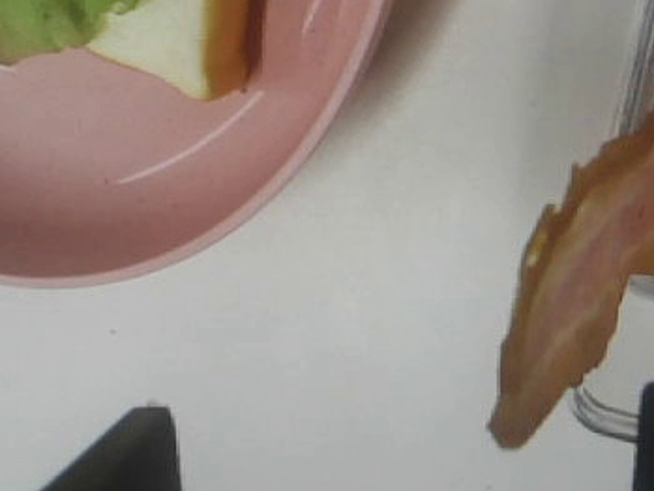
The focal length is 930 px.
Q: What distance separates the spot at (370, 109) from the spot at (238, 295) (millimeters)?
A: 67
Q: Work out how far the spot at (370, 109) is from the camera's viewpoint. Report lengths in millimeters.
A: 233
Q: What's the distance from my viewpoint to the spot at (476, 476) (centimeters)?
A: 25.8
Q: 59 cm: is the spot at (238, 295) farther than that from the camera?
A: No
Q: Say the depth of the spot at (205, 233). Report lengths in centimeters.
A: 22.3
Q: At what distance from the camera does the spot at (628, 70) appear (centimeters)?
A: 20.8
